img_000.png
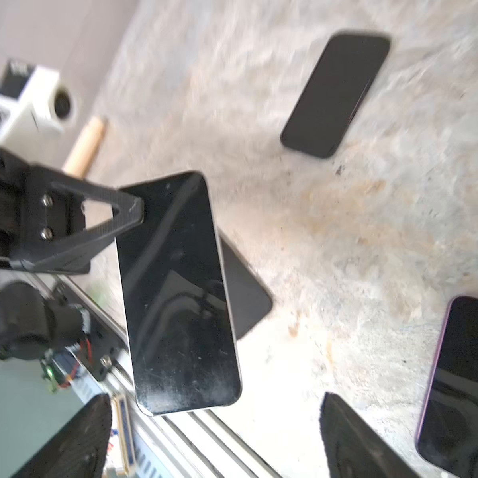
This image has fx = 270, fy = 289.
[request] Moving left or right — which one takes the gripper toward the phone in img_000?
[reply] Right.
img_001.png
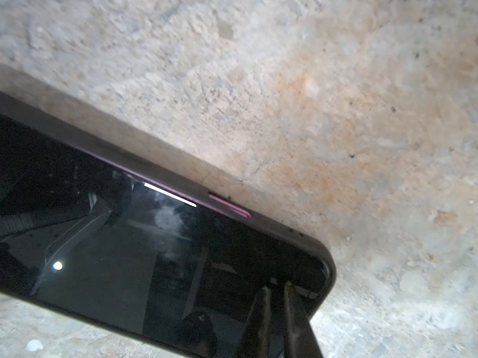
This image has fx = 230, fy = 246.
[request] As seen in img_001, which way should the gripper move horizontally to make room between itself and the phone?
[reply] Right.
